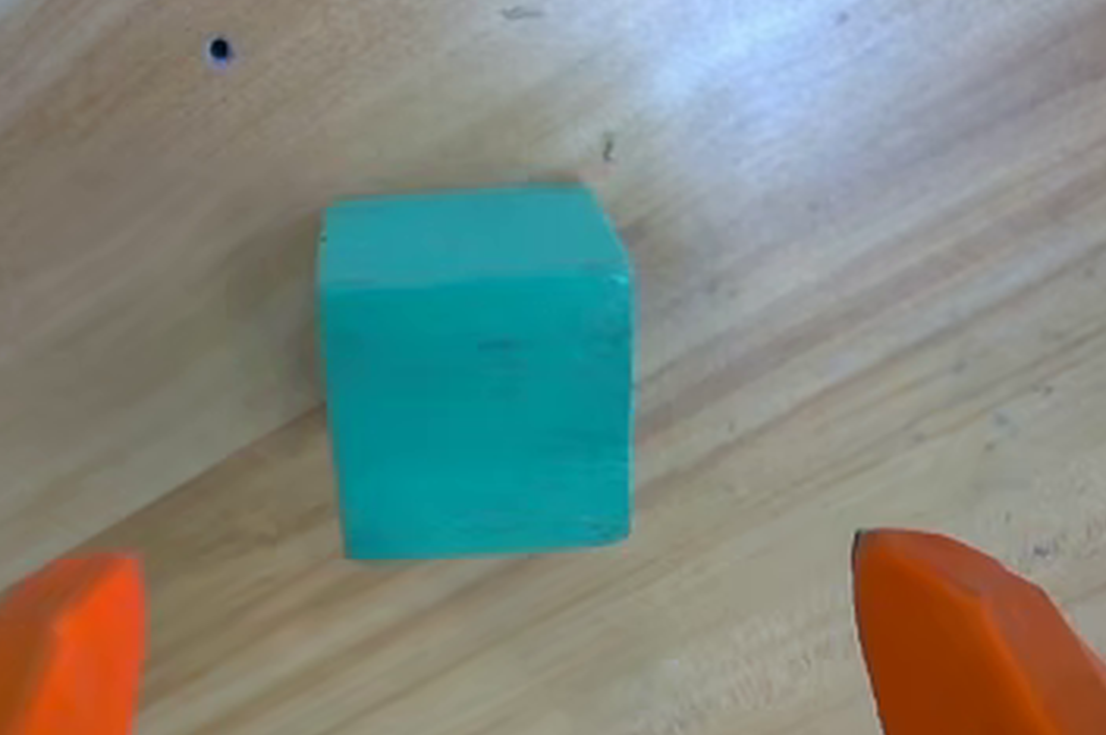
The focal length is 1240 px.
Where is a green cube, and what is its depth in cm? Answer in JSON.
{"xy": [472, 372], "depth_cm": 16.0}
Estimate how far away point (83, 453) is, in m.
0.210
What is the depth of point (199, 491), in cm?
21.4
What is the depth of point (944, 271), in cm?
19.8
